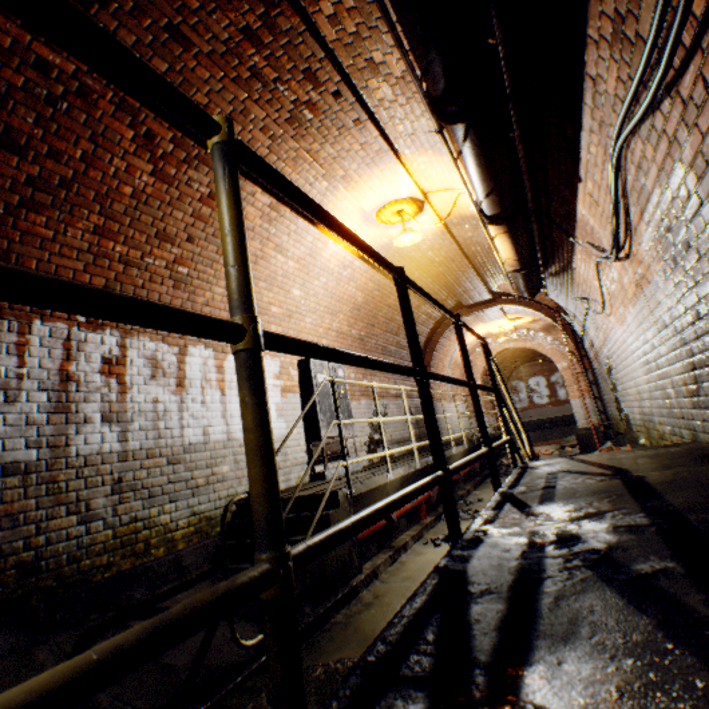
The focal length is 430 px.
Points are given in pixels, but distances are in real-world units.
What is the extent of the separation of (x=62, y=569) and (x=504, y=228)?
5463 millimetres

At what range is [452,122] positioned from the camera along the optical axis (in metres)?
3.08

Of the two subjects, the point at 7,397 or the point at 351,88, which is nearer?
the point at 7,397

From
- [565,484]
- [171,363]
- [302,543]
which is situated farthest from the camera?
[171,363]

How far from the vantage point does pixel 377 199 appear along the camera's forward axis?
6113 mm

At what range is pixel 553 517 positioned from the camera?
1966 millimetres

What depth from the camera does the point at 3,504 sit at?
9.96 ft

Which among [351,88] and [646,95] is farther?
[351,88]

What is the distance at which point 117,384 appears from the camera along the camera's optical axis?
13.3 feet

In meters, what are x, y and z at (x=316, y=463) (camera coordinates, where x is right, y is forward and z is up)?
(-0.63, 6.96, -1.74)

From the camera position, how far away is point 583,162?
3707 mm

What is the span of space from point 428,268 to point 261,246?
4445mm

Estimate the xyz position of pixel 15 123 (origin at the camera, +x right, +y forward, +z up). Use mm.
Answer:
(-2579, 3060, 1758)

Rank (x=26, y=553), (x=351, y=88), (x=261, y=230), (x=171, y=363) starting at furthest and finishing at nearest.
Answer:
(x=261, y=230) → (x=171, y=363) → (x=351, y=88) → (x=26, y=553)

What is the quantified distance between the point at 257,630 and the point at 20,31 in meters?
4.72

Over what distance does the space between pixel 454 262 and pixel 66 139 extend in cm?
728

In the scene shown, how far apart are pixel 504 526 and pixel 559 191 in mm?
4105

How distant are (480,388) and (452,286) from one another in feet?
25.3

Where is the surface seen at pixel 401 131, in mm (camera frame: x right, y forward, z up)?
(545, 4905, 2594)

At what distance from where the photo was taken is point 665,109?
7.02ft

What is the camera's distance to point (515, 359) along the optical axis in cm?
2867

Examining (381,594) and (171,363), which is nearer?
(381,594)

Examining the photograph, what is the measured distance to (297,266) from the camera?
6.56m
